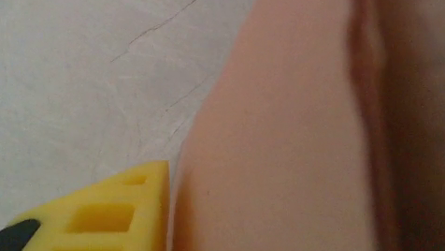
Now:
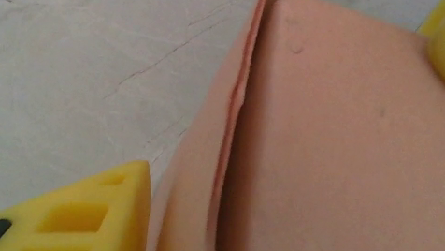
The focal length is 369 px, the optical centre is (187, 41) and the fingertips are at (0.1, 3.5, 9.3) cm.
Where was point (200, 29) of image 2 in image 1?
out of view
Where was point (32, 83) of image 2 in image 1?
[27, 47]
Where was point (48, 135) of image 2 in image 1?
[48, 106]
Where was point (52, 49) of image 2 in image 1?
[50, 6]
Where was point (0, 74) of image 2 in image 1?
out of view
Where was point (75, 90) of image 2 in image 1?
[78, 53]
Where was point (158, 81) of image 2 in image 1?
[175, 37]
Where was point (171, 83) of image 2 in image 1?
[191, 40]
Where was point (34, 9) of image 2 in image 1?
out of view
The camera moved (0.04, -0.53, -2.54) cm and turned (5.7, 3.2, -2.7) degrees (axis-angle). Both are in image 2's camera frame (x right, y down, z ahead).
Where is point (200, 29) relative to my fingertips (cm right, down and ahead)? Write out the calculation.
Same point in image 1: out of view, so can't triangulate
Estimated depth ≈ 17.8 cm
Right of the camera = (x - centre x) * depth / focal length = (200 - 187) * 17.8 / 369 = 0.6 cm
Down from the camera = (y - centre y) * depth / focal length = (29 - 41) * 17.8 / 369 = -0.6 cm
Offset = (right, down, depth) - fingertips = (0.6, -0.6, 17.8) - (0.1, 3.5, 9.3) = (0.5, -4.1, 8.5) cm
Between the fingers? no
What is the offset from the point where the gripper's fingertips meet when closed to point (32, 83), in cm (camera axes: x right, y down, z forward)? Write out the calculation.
Same point in image 1: (27, 47)
Lens distortion: small
With the camera's turn undone = (27, 47) rotated by (-5.7, -3.2, 2.7) degrees = (0, 76)
Disparity in x = 0 - 32 = -32 px
Pixels from centre = 0 - 187 = -187 px
Depth = (focal length * move right - pixels from centre * move ahead) / disparity = (369 * 0.04 - (-187) * (-2.54)) / (-32) = (14.76 - 474.98) / (-32) = -460.22 / (-32) = 14.4 cm
Right of the camera = (x - centre x) * depth / focal length = (32 - 187) * 14.4 / 369 = -6.0 cm
Down from the camera = (y - centre y) * depth / focal length = (83 - 41) * 14.4 / 369 = 1.6 cm
Offset = (right, down, depth) - fingertips = (-6.0, 1.6, 14.4) - (0.1, 3.5, 9.3) = (-6.1, -1.9, 5.1) cm
Between the fingers? no
